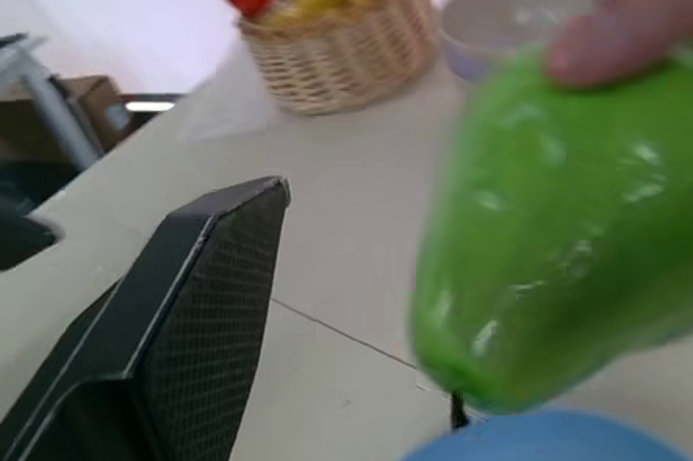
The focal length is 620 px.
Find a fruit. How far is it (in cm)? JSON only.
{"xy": [574, 252], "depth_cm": 10.2}
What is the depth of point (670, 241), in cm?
10.5
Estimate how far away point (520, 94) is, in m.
0.118
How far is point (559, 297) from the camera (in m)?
0.102
